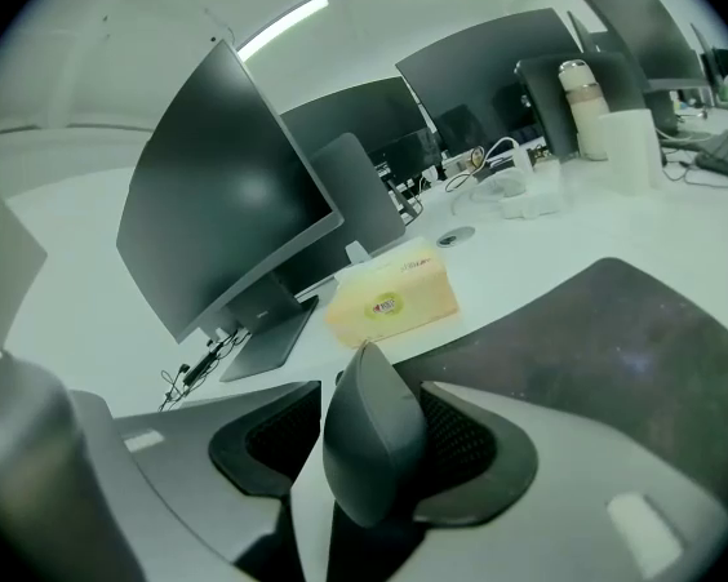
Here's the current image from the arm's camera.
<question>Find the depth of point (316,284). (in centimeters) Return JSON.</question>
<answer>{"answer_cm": 48.0}</answer>
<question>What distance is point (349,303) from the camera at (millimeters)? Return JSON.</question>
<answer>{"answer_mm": 172}</answer>
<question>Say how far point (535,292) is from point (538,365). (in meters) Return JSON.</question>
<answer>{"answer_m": 0.069}</answer>
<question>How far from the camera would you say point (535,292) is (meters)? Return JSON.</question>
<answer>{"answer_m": 0.128}</answer>
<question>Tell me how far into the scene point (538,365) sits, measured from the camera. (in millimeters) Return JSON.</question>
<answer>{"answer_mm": 89}</answer>
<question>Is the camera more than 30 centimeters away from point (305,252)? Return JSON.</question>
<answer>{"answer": true}</answer>
